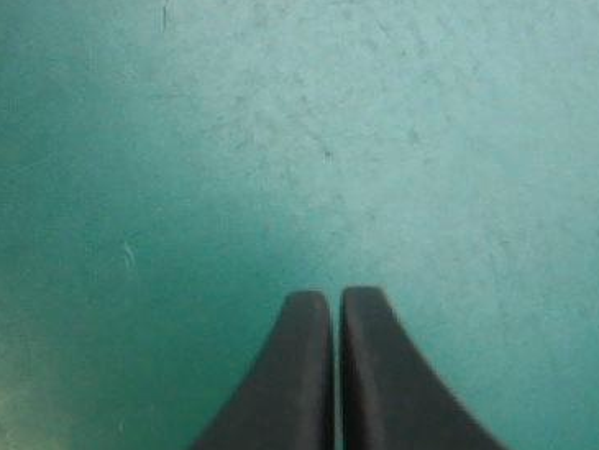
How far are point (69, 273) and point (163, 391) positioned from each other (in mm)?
42

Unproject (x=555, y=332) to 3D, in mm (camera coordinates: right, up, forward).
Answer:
(74, -31, 237)

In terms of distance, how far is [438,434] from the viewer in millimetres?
80

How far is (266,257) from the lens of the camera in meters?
0.234

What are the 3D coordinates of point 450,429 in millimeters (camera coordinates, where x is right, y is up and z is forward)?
(15, -20, 81)

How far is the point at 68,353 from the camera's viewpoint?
232 millimetres

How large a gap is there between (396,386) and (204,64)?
164mm

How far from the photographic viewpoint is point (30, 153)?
0.763ft

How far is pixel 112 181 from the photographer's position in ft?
0.766

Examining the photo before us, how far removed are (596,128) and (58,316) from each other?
6.47 inches

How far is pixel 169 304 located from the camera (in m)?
0.233

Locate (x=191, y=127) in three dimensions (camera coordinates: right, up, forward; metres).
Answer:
(-0.031, 0.028, 0.235)

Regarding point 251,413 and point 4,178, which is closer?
point 251,413

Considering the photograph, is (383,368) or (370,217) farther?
(370,217)

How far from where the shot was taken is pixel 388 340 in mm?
100

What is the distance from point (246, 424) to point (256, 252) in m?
0.151

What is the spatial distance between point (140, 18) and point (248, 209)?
0.212 ft

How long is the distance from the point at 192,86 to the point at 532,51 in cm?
10.2

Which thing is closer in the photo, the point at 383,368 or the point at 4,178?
the point at 383,368

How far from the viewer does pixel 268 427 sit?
3.27 inches

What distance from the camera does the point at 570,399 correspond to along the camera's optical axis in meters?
0.236
